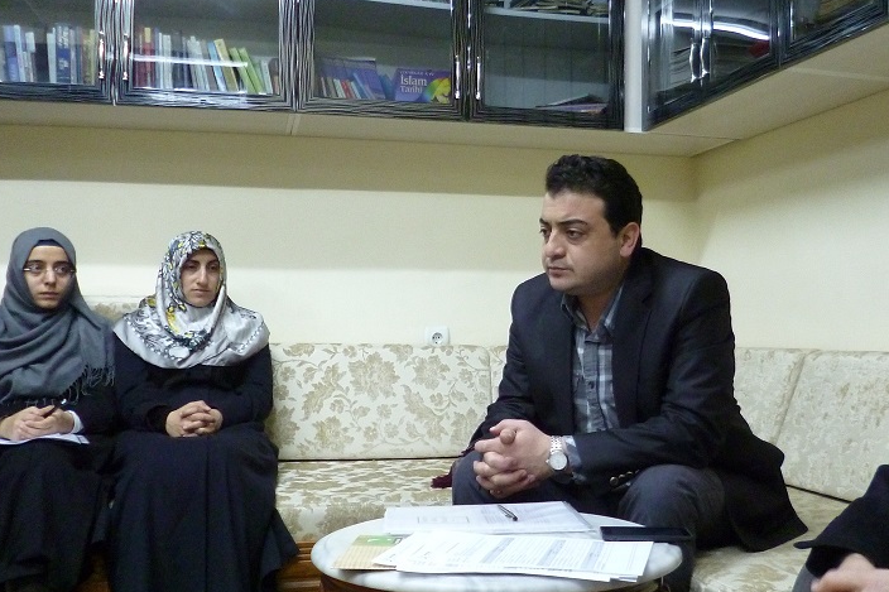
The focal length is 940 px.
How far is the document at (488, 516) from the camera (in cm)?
157.5
